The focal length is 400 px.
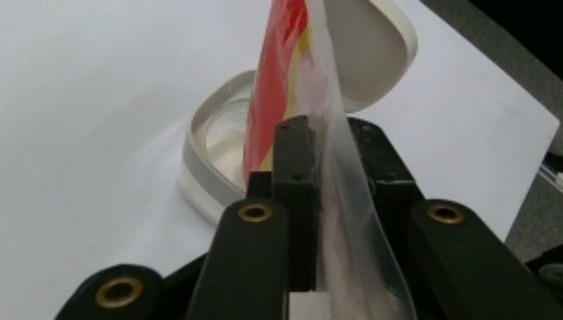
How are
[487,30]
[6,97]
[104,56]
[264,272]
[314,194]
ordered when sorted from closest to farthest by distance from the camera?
[264,272] → [314,194] → [6,97] → [104,56] → [487,30]

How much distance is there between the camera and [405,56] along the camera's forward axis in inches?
7.72

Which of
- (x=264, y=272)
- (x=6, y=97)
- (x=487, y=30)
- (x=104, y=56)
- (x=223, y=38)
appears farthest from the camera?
(x=487, y=30)

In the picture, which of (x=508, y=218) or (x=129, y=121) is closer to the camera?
(x=129, y=121)

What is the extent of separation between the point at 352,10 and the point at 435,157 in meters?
0.231

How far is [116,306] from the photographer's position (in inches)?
2.29

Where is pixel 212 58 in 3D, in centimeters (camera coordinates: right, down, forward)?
(-6.1, -9.1, 35.6)

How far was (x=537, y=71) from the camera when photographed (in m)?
1.390

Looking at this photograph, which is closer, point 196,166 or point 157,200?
point 196,166

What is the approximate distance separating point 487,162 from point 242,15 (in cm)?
28.2

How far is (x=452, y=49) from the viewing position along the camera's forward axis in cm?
43.7

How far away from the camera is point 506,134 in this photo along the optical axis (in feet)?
1.373

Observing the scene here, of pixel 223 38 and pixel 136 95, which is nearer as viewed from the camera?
pixel 136 95

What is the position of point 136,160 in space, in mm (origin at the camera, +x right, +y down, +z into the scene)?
(-111, 1, 308)

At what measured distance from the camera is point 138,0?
355 mm

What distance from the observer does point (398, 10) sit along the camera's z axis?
0.191 meters

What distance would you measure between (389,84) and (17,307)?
10.41 inches

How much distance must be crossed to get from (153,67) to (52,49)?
7.9 centimetres

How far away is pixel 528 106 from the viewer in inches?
17.32

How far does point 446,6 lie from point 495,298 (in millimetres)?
1528

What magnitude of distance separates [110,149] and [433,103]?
30.6 centimetres

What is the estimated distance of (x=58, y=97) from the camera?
1.008ft

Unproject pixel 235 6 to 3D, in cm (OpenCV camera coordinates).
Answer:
(-4.5, -14.8, 38.1)
